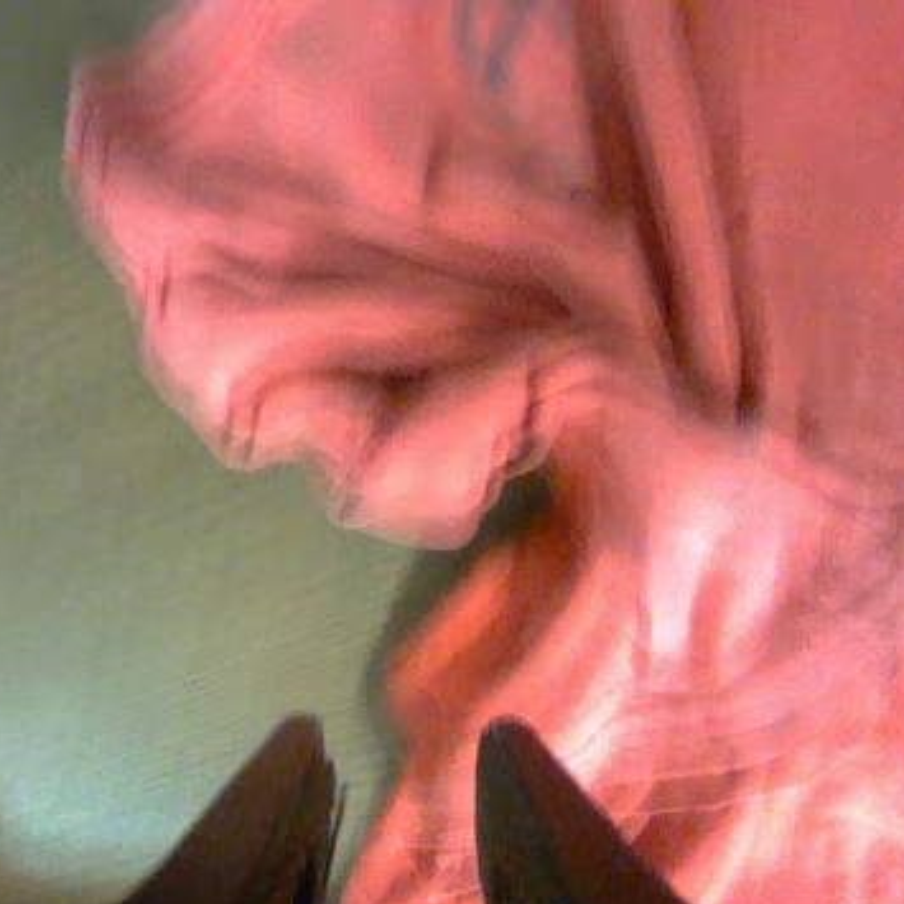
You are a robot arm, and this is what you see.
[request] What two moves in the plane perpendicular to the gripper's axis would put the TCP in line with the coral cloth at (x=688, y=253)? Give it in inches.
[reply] Go 2.7 in to the right and 1.3 in up.
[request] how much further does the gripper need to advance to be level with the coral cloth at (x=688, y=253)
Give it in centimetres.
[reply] 12.7 cm ahead.
